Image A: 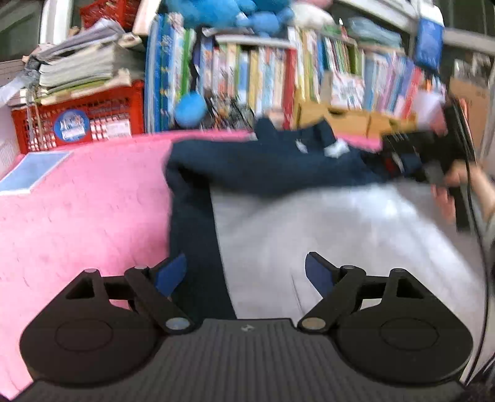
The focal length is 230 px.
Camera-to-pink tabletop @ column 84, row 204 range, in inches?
The depth at the pink tabletop @ column 84, row 204 is 9.5 inches.
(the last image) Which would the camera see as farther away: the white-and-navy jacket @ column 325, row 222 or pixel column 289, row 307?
Of the two, the white-and-navy jacket @ column 325, row 222 and pixel column 289, row 307, the farther is the white-and-navy jacket @ column 325, row 222.
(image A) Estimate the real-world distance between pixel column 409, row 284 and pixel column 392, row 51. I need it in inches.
Measured point to point, pixel column 409, row 284 and pixel column 392, row 51 are 30.3 inches apart.
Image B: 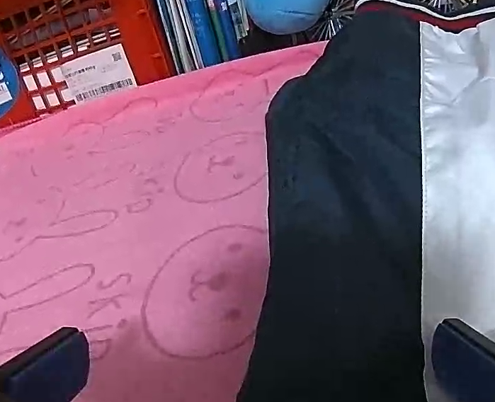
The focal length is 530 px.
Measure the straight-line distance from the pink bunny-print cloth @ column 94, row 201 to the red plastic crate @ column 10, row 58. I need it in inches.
Measured point to point, the pink bunny-print cloth @ column 94, row 201 and the red plastic crate @ column 10, row 58 are 7.9 inches apart.
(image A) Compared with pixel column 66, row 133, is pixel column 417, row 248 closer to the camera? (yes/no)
yes
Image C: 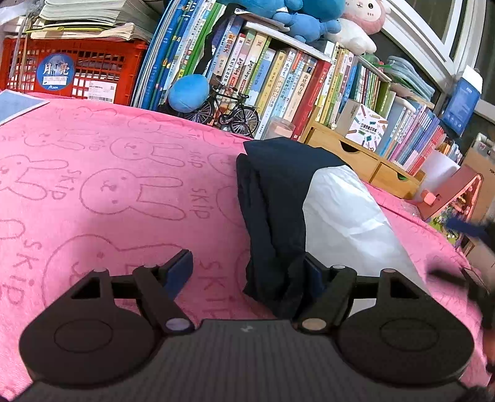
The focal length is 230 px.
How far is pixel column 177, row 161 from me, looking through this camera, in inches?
Pixel column 177, row 161 lies at roughly 10.7 inches from the camera.
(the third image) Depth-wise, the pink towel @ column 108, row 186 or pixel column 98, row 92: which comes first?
Between the pink towel @ column 108, row 186 and pixel column 98, row 92, the one closer to the camera is the pink towel @ column 108, row 186.
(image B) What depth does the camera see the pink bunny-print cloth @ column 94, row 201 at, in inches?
From the lens, the pink bunny-print cloth @ column 94, row 201 is about 11.2 inches away.
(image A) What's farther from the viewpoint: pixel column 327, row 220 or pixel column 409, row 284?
Depth comparison of pixel column 327, row 220 and pixel column 409, row 284: the farther is pixel column 327, row 220.
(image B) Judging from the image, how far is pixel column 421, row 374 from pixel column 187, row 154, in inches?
The Euclidean distance from pixel column 421, row 374 to pixel column 187, row 154 measures 8.1 inches.
